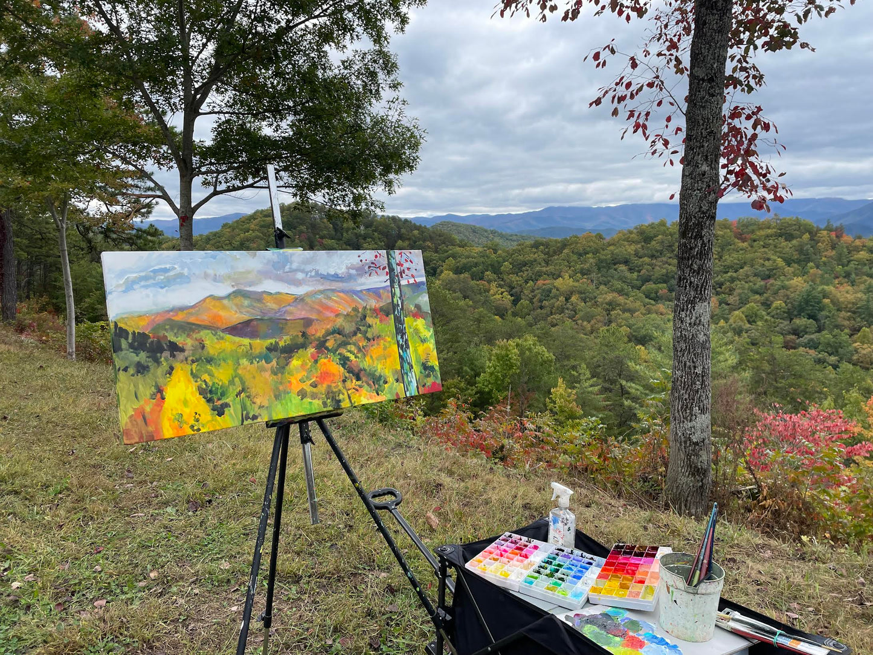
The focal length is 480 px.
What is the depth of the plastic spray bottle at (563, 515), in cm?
175.3
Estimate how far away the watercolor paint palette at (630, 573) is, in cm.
149.2
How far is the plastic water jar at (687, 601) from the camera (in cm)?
122.9
